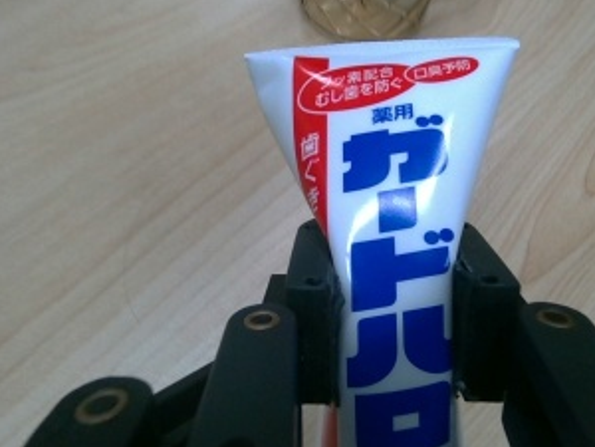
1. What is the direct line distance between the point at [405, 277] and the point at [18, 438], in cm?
16.2
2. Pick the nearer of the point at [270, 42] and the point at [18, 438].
point at [18, 438]
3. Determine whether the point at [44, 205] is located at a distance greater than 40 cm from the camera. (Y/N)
N.
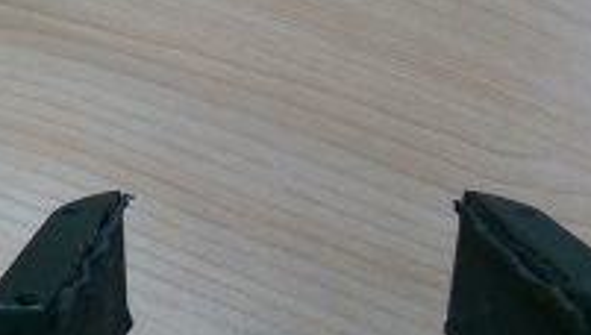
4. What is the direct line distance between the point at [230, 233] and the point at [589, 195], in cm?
9.6
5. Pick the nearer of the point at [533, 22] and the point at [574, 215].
point at [574, 215]
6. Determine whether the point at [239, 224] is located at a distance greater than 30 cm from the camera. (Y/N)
N.
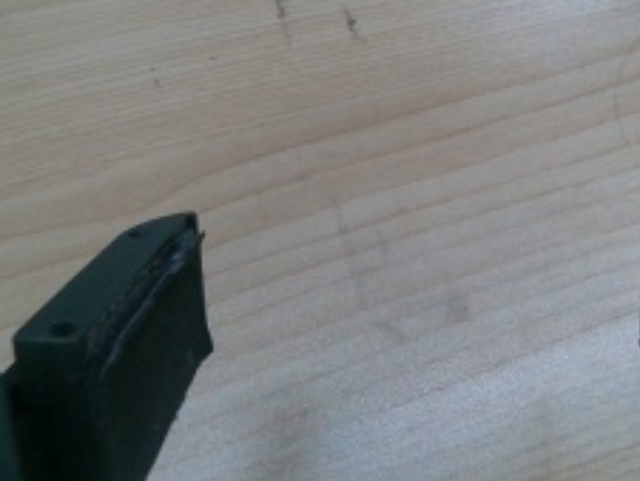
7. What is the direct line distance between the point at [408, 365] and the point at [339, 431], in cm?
2.1
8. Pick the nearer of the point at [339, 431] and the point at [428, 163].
point at [339, 431]
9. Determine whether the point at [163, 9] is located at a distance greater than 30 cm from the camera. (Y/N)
N.
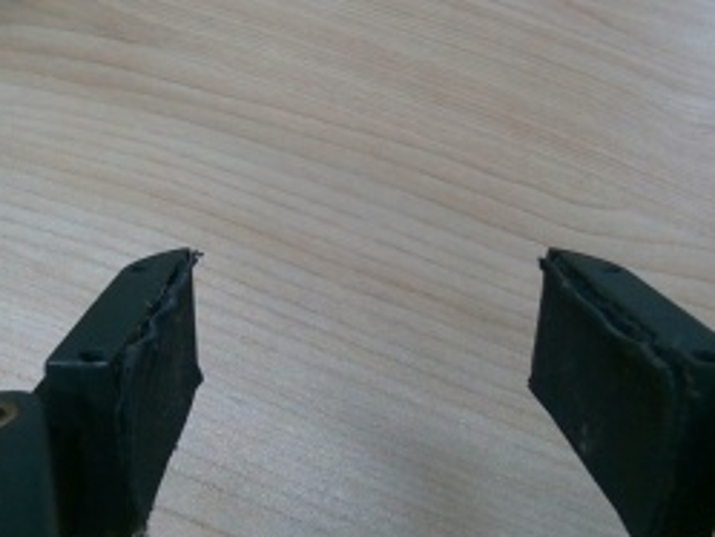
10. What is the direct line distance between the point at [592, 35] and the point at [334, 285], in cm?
14.4
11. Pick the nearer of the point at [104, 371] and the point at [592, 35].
point at [104, 371]
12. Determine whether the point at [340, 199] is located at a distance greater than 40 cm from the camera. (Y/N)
N.
